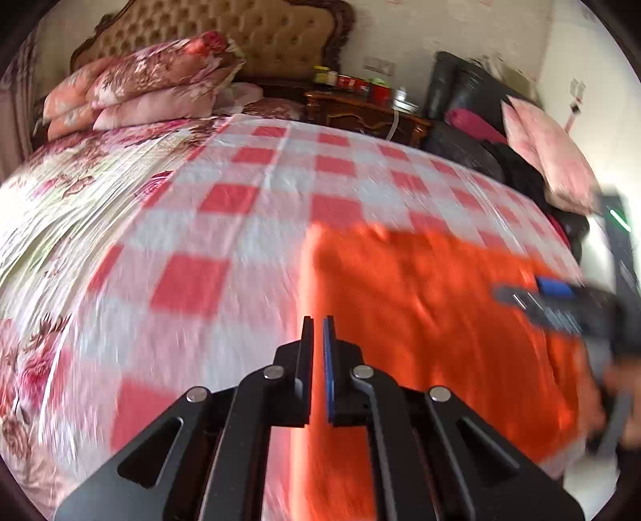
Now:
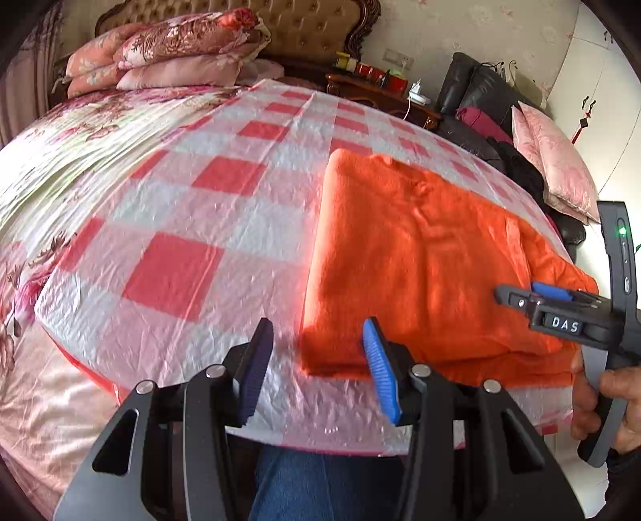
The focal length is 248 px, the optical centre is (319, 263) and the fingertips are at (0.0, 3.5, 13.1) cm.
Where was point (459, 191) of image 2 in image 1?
[467, 249]
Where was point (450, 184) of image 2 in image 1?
[457, 241]
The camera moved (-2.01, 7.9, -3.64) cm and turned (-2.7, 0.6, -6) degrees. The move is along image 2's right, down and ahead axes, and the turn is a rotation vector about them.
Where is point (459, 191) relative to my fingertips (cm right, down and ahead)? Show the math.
Match in image 1: (467, 249)
Lens distortion: too large to triangulate
Depth: about 25.7 cm
Right of the camera: about 17.1 cm
Down from the camera: about -8.8 cm
Offset = (right, down, depth) - fingertips = (17.1, -8.8, 25.7) - (0.0, 3.5, 13.1) = (17.1, -12.3, 12.6) cm
If I closed now, would that point be between the fingertips? no
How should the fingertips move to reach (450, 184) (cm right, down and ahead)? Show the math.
Match in image 1: (457, 241)
Lens distortion: too large to triangulate
Depth: about 26.1 cm
Right of the camera: about 16.1 cm
Down from the camera: about -9.7 cm
Offset = (right, down, depth) - fingertips = (16.1, -9.7, 26.1) - (0.0, 3.5, 13.1) = (16.1, -13.2, 13.0) cm
If I closed now, would that point be between the fingertips? no
